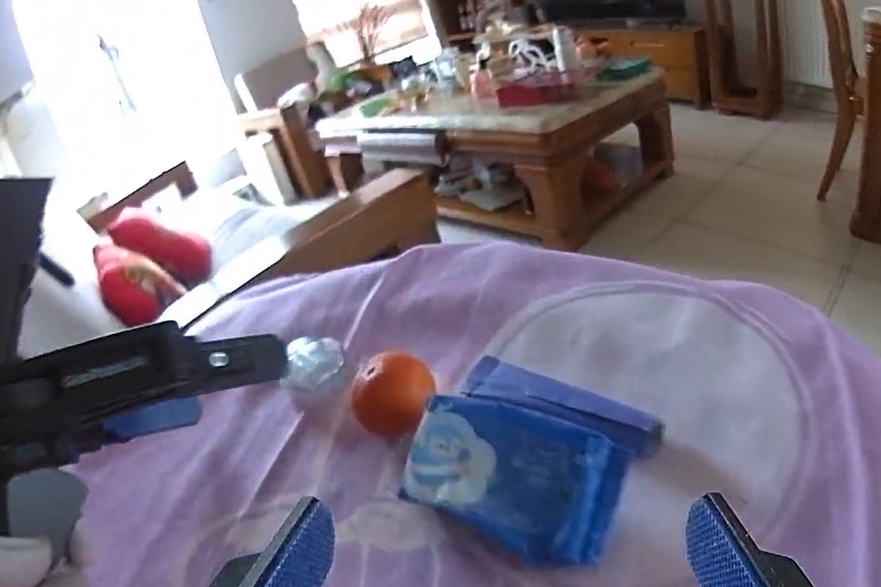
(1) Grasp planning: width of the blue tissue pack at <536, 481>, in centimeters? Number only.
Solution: 4.8
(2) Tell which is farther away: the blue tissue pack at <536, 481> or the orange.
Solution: orange
